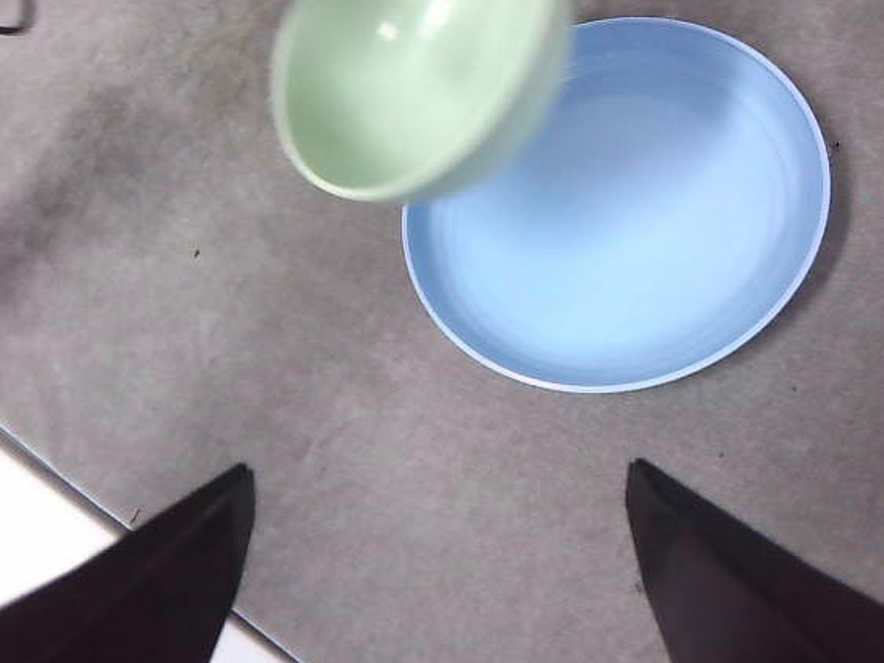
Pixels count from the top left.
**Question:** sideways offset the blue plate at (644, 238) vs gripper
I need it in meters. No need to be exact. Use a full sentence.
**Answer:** Centering the tool tip on the blue plate at (644, 238) calls for a sideways translation of 0.10 m to the right.

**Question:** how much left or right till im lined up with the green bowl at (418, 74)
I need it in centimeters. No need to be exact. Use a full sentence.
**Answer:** Centering the tool tip on the green bowl at (418, 74) calls for a sideways translation of 1 cm to the left.

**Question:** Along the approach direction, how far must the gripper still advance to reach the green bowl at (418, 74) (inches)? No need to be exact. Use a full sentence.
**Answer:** In the gripper's forward direction, the gap from the tips to the green bowl at (418, 74) measures 9 in.

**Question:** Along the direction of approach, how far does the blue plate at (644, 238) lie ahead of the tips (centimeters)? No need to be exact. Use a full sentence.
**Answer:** Moving straight along its axis, the tool tip reaches the level of the blue plate at (644, 238) after 23 cm.

